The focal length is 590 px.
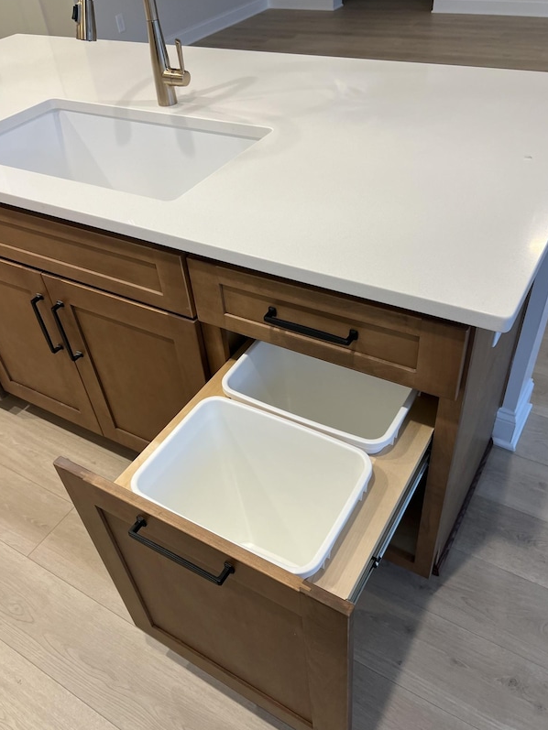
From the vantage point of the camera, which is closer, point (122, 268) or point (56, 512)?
point (122, 268)

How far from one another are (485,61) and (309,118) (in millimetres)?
3343

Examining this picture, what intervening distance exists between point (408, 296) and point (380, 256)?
0.10 m

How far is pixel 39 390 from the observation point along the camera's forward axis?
1732mm

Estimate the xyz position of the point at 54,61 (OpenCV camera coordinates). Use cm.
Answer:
(-68, -94, 183)

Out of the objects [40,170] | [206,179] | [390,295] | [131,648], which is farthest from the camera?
[40,170]

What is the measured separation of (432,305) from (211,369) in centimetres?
56

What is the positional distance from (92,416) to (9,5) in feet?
11.6

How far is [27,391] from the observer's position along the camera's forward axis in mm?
1777

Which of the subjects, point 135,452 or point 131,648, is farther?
point 135,452

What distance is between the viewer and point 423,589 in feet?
4.57

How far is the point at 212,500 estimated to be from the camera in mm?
1164

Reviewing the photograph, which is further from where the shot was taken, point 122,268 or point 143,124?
point 143,124

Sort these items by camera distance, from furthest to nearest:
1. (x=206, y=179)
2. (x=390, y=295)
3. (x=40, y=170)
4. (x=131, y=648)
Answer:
(x=40, y=170), (x=131, y=648), (x=206, y=179), (x=390, y=295)

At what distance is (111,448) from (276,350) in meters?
0.77

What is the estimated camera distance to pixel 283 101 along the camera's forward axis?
141 centimetres

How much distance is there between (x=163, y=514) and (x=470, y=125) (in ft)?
3.24

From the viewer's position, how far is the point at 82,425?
1702 millimetres

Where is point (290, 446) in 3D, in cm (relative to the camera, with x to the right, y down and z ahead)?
(3, 14, 104)

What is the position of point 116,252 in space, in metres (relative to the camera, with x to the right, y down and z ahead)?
(-0.31, -0.22, 1.15)

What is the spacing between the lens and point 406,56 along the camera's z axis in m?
4.22

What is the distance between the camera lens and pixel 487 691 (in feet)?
3.99

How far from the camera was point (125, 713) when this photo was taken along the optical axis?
4.07 feet
